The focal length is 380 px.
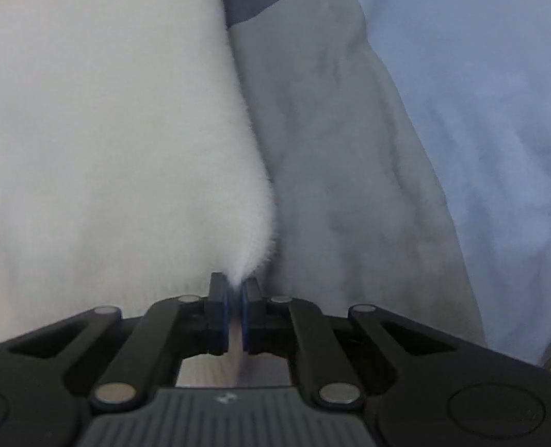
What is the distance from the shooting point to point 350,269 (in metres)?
0.145

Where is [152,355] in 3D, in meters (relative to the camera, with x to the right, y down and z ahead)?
(-0.023, 0.026, 0.070)

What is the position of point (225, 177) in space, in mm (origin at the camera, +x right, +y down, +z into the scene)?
(-21, -19, 156)

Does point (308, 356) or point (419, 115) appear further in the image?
point (419, 115)

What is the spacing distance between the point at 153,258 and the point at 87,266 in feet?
0.126

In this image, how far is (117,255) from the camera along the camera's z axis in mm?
164

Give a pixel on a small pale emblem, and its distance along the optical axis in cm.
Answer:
[225, 399], 6.0 cm

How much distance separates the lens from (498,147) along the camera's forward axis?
13.9 cm

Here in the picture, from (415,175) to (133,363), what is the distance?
123 millimetres

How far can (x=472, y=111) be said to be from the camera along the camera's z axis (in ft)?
0.482

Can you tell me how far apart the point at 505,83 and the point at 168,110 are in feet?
0.538

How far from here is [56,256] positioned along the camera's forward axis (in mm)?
175

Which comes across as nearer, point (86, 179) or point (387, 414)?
point (387, 414)

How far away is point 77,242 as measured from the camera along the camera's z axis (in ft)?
0.570

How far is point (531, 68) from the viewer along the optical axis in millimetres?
144

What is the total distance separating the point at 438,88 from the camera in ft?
0.510

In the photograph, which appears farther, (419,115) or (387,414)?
(419,115)

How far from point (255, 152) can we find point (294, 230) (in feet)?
0.125
